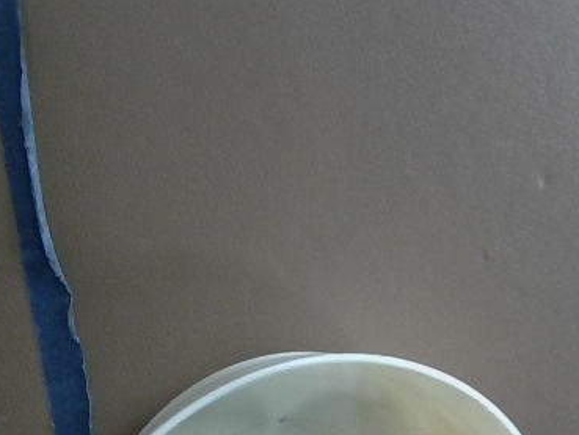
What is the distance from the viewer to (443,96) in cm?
20.5

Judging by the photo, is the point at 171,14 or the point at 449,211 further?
the point at 449,211

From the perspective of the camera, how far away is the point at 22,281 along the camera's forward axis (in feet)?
0.60

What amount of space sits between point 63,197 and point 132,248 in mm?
20

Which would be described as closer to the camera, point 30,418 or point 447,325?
point 30,418

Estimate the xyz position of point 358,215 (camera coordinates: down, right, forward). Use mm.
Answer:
(0, 19, 202)

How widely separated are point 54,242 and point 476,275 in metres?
0.12

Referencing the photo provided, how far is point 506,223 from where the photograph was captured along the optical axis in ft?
0.70

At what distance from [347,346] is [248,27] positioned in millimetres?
90

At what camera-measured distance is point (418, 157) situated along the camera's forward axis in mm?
205

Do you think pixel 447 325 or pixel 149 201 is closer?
pixel 149 201

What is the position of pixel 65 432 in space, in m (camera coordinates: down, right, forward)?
(0.055, -0.057, 0.188)

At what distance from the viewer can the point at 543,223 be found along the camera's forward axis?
0.710 ft

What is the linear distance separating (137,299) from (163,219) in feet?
0.07

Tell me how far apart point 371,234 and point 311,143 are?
3.0 centimetres

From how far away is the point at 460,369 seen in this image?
0.21m

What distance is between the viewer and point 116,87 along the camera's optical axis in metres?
0.18

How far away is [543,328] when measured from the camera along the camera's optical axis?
8.65 inches

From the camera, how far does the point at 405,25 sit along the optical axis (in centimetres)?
20.1

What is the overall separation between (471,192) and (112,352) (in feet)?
0.36

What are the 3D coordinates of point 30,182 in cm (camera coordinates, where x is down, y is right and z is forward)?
(-0.8, -6.1, 18.1)
